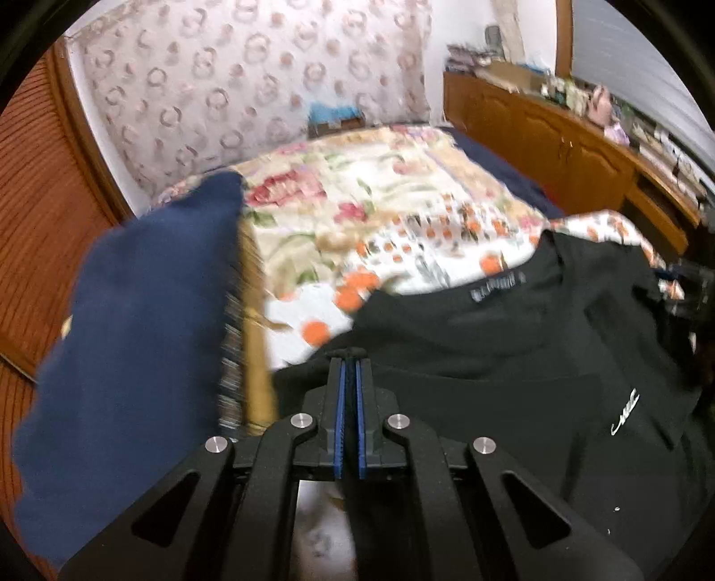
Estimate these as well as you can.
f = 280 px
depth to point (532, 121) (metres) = 0.98
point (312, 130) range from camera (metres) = 1.47
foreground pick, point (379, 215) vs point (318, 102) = point (379, 215)
